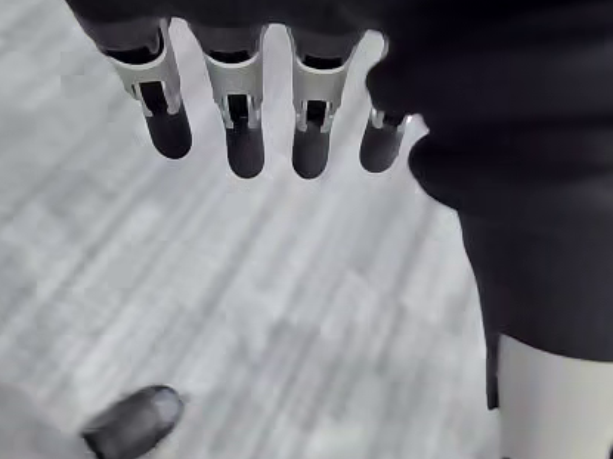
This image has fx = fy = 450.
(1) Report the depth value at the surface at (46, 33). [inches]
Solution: 29in or so.
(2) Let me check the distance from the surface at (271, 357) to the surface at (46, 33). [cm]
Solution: Approximately 62cm.
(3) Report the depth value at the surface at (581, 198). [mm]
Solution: It's 63mm away.
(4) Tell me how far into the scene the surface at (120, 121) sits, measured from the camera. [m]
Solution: Its depth is about 0.72m.
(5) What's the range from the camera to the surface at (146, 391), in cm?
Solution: Estimated at 59cm.
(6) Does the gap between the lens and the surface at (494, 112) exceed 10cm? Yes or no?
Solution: no
